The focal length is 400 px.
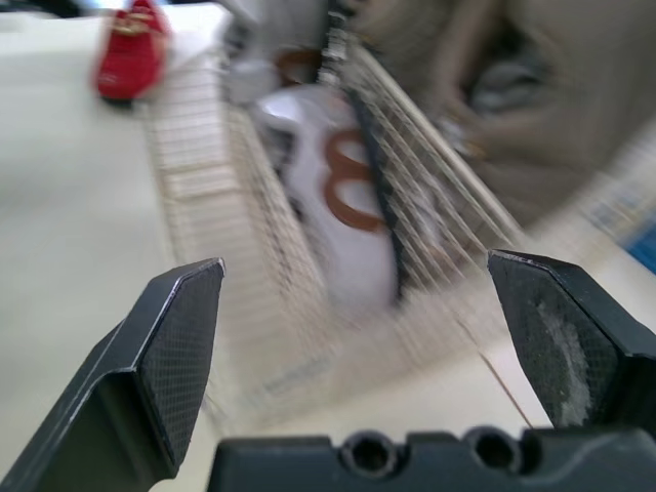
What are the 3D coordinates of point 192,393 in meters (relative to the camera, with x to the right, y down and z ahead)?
(-0.026, 0.028, 0.077)

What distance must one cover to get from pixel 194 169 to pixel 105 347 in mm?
395

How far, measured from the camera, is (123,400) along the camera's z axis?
0.197 feet

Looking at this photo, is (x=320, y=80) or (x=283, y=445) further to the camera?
(x=320, y=80)

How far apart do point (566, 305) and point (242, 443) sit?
0.059m

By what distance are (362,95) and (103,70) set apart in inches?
14.83

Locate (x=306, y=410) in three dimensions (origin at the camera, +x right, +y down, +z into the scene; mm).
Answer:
(-15, 112, 279)

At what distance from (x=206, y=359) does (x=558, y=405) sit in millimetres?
71

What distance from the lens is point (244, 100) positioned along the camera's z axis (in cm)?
25.2

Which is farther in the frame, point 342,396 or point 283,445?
point 342,396

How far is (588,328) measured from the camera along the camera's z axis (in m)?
0.065

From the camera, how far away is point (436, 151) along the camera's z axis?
19.3cm

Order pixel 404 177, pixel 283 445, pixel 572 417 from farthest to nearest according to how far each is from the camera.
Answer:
pixel 404 177
pixel 572 417
pixel 283 445

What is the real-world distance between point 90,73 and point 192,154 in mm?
213

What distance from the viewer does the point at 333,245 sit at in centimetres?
22.2

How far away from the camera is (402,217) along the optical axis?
0.758 ft

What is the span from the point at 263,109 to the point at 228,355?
183 mm

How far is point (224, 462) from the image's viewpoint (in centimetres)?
4.7

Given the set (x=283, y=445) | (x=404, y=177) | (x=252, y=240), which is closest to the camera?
(x=283, y=445)

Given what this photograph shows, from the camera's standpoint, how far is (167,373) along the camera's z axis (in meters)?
0.067

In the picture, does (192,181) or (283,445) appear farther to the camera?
(192,181)

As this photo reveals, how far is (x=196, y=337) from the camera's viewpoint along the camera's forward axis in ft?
0.267

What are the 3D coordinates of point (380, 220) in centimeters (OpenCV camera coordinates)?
(3.0, -1.7, 22.7)
